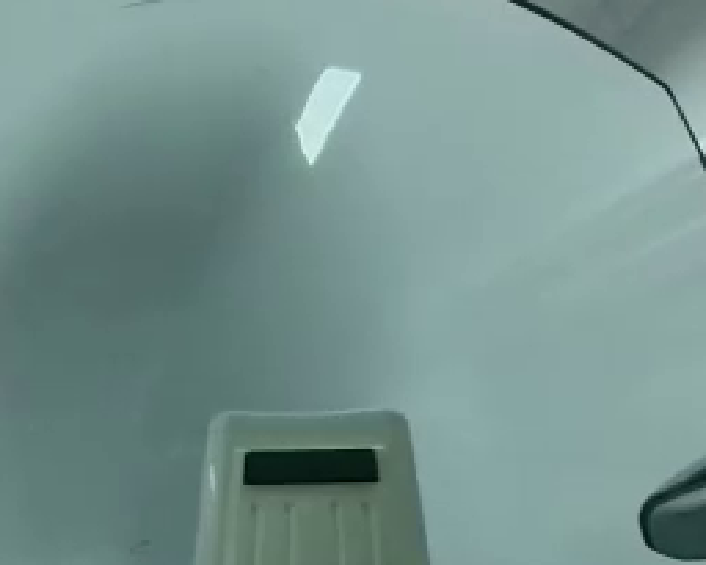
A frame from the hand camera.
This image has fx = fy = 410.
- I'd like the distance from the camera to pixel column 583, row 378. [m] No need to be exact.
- 0.33 m
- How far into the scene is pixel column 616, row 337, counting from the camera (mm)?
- 362 mm
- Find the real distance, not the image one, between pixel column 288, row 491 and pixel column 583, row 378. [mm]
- 320 mm
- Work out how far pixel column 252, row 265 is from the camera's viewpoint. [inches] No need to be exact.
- 11 in
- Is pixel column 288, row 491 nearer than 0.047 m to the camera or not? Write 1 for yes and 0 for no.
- 0
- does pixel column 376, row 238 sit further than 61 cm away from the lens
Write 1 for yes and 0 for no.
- 0
